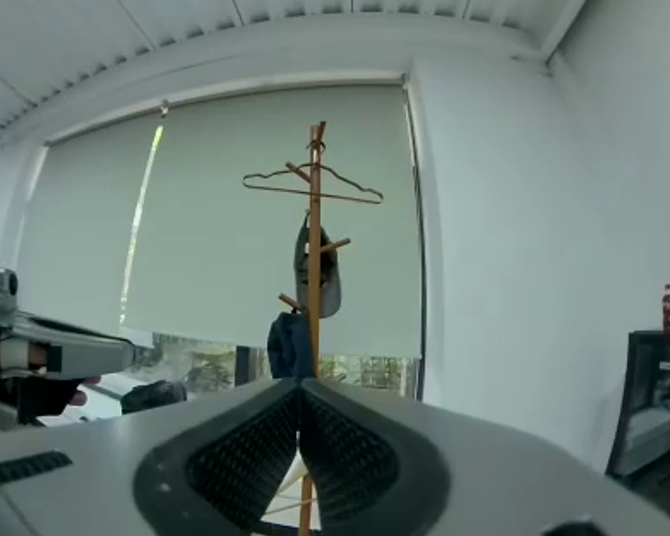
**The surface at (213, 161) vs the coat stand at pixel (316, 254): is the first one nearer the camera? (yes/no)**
no

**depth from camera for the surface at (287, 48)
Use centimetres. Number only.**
130.2

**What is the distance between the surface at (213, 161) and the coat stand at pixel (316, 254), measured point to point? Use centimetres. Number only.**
120.5

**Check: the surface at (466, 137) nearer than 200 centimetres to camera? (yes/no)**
yes

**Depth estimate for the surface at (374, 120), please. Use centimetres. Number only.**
143.9

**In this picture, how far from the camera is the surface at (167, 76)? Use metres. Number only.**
1.370

